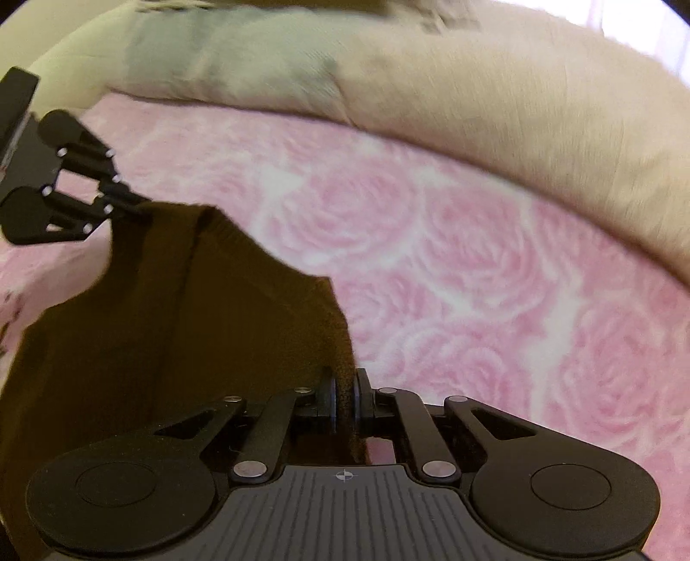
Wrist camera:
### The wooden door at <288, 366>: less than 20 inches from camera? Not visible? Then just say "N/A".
N/A

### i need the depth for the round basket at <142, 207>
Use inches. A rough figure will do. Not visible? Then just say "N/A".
N/A

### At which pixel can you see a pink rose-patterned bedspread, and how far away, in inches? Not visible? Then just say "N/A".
<475, 259>, 10 inches

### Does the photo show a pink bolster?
no

